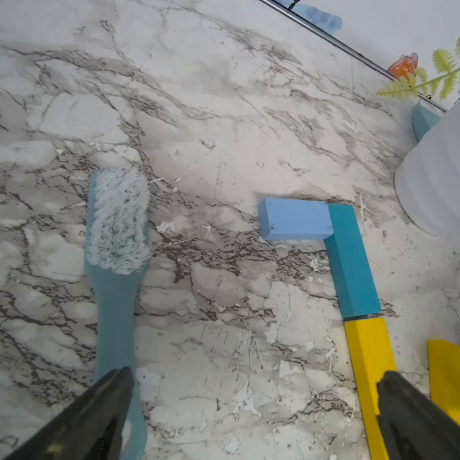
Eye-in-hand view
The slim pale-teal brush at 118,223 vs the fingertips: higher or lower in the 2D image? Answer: Higher.
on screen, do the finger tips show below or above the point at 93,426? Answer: Above.
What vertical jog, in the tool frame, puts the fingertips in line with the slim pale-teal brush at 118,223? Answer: Up: 2.3 centimetres.
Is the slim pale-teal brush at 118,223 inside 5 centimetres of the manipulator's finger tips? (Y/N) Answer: N.
